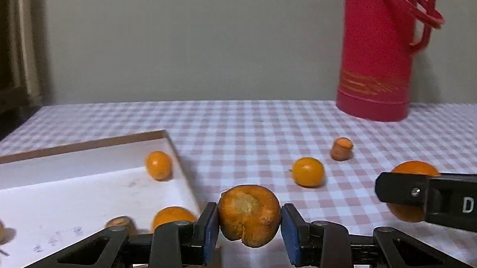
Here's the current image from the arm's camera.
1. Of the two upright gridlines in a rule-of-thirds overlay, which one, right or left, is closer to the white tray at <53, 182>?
left
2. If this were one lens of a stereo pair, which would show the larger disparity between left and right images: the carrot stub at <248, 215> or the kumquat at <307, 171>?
the carrot stub
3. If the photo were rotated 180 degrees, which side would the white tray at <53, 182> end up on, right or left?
right
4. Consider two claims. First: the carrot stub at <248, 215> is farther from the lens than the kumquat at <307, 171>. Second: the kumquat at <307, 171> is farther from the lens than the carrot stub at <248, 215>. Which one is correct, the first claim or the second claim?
the second claim
